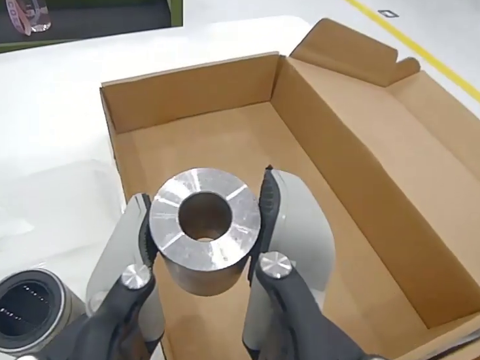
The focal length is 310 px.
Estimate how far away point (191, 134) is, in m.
0.368
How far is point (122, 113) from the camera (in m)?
0.349
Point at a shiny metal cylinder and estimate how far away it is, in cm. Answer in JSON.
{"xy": [208, 258], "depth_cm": 10.3}
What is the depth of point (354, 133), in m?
0.283
